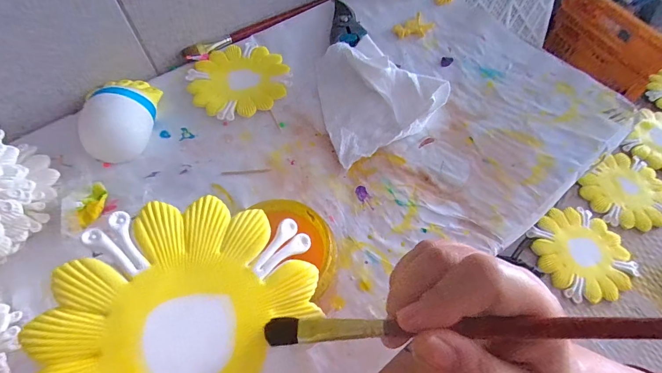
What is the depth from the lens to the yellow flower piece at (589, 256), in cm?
45.7
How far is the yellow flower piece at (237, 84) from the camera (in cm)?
44.6
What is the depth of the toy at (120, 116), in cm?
39.1
